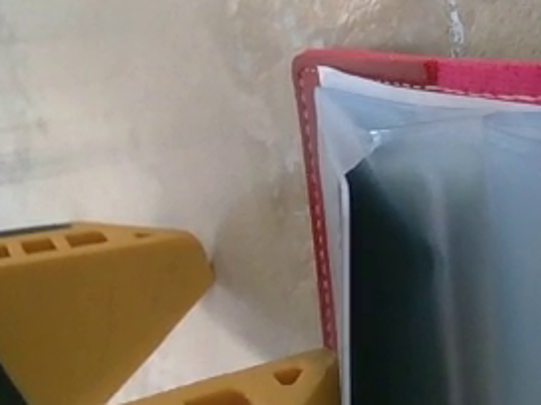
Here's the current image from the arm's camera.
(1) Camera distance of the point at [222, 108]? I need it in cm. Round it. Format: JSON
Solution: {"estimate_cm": 18}
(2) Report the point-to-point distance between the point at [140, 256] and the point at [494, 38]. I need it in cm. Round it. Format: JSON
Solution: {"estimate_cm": 12}
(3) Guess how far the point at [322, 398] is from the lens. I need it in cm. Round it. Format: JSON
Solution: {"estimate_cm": 12}
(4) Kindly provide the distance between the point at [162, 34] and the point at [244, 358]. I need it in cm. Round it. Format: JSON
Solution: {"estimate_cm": 9}
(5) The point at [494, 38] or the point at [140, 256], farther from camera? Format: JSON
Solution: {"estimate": "point at [140, 256]"}
